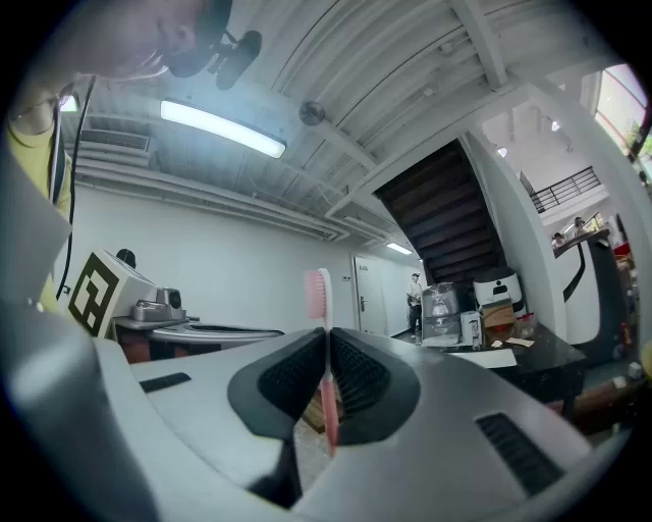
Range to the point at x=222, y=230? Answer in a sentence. The point at x=222, y=230 lies at roughly 200 cm from the camera.
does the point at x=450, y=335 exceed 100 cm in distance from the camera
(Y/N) Y
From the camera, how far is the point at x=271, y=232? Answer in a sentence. The z-distance from the camera to the point at x=271, y=232 is 247 cm.
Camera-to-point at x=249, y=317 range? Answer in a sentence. In this image, the depth of the point at x=249, y=317 is roughly 192 cm.
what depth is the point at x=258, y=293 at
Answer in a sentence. From where the picture was taken, the point at x=258, y=293 is about 209 cm away.
